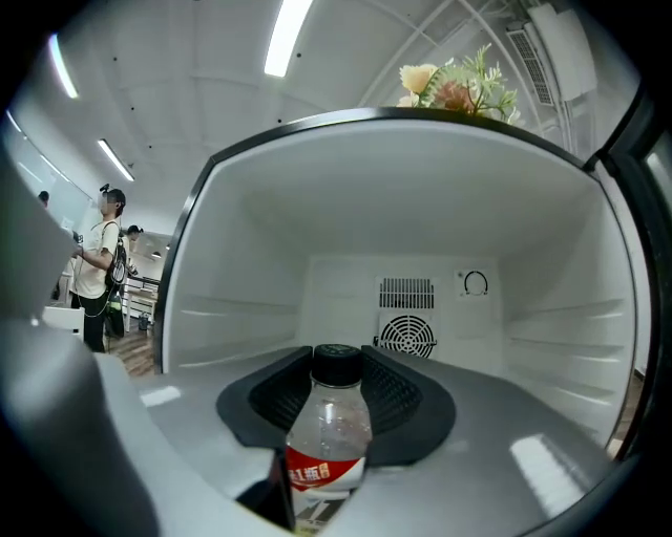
What's nearer the camera in this picture, the spot located at <475, 282> or the point at <249, 304>?
The point at <249, 304>
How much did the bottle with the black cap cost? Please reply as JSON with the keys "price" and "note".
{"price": null, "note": "The photo can't show what the bottle cost."}
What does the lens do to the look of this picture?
It gives a wide fisheye view, with curved lines and dark corners.
What's the depth of the round fan grille located at <406, 334> in this frame?
~222 mm
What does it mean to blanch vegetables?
Boil briefly, then chill in ice water.
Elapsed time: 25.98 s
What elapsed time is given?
The elapsed time given is 25.98 s.
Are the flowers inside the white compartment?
No, they are on top of it.
For the point at <466, 180> and the point at <274, 324>, which is farther from the camera?
The point at <274, 324>
